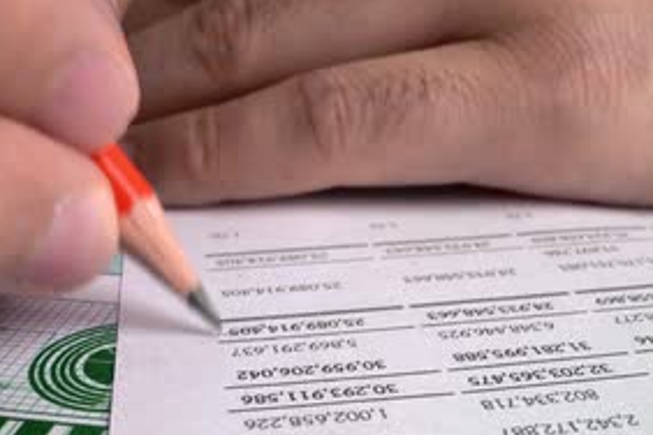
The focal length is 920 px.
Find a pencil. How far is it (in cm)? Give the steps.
Pixel: (151, 232)
Edge pixels: (103, 149), (216, 327)
Apparent span = √((216 − 103)² + (327 − 149)²) = 211 px
True span ≈ 2.9 cm
Distance from the camera = focal length × true span ÷ apparent span = 920 × 2.9 ÷ 211 = 12.6 cm
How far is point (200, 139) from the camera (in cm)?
17.6
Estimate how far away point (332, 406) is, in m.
0.12
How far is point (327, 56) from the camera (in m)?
0.19
